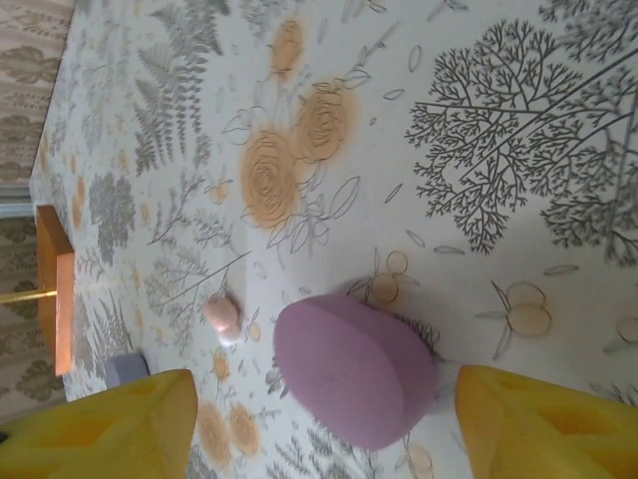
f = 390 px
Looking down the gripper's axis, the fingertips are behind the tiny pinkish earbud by 10.0 centimetres.
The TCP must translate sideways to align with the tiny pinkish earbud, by 5.5 centimetres to the left.
